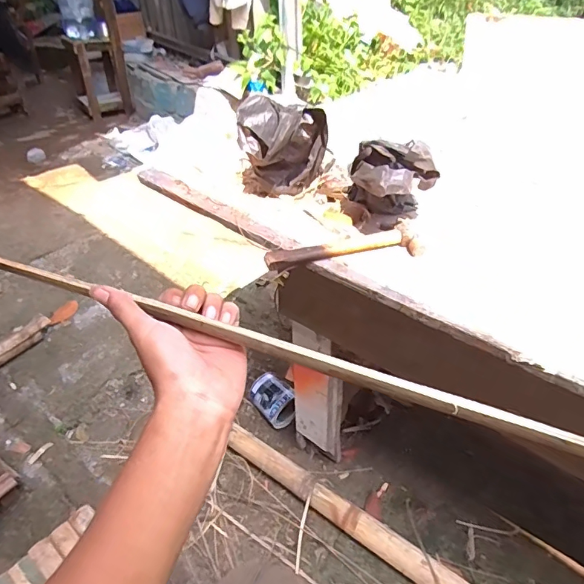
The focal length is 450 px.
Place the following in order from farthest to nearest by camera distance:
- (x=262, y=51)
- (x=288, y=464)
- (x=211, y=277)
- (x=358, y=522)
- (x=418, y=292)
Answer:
(x=262, y=51), (x=211, y=277), (x=288, y=464), (x=358, y=522), (x=418, y=292)

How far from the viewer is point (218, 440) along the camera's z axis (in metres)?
0.32

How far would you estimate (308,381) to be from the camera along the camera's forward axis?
1.05m

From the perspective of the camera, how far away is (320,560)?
1.02 meters

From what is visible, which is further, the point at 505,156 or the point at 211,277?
the point at 211,277

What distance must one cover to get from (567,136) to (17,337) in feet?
5.80

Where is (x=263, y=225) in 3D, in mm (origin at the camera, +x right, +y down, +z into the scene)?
(-49, -117, 791)

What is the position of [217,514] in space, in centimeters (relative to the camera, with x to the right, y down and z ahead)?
(-18.2, 54.2, 110.6)

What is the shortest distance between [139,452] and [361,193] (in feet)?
2.01

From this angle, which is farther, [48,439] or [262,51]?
[262,51]

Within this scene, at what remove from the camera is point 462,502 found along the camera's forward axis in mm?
1146

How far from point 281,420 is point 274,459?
0.15 m

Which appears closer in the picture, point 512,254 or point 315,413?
point 512,254

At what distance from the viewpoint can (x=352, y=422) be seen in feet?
4.18

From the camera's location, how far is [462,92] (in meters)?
1.41

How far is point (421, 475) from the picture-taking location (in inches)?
47.03

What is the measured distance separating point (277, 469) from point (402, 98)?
43.38 inches

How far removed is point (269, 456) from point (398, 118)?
963mm

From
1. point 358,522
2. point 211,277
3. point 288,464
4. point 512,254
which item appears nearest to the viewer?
point 512,254

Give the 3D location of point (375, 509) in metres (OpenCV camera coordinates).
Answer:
(0.207, 0.542, 1.131)

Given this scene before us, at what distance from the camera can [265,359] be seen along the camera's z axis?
154.4 cm

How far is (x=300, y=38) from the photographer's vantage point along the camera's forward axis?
259.2cm

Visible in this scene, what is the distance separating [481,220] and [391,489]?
0.73 meters
